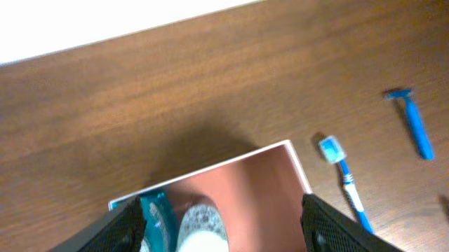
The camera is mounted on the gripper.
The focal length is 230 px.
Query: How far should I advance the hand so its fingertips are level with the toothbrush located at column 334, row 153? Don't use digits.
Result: Two hundred eight millimetres.
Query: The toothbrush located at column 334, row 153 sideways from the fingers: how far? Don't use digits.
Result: Right: one hundred fifty-nine millimetres.
